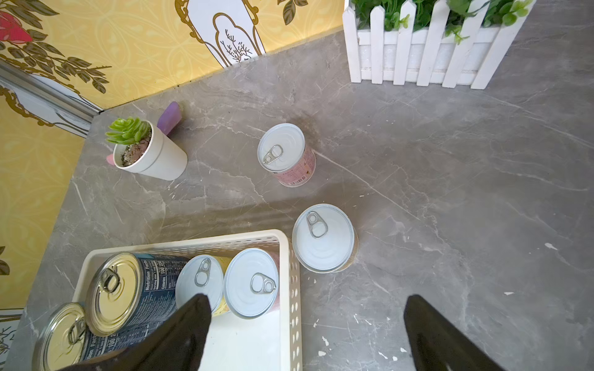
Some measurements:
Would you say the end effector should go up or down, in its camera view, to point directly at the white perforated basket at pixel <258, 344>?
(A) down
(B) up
(A)
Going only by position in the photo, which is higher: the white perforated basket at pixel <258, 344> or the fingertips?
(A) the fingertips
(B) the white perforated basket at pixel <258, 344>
(A)
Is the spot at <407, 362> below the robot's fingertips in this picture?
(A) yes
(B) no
(A)
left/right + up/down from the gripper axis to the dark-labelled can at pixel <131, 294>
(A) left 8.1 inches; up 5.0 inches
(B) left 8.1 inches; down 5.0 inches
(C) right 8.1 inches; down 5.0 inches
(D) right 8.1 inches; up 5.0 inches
(B)
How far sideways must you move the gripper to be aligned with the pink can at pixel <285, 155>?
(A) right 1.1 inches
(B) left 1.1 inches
(B)
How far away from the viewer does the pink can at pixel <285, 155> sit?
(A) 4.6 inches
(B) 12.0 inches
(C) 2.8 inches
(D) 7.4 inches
(B)
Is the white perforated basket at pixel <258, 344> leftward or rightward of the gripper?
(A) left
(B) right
(A)
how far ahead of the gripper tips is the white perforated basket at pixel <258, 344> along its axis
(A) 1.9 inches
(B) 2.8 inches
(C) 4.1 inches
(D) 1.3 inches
(C)
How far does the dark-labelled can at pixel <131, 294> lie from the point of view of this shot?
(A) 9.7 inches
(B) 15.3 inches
(A)
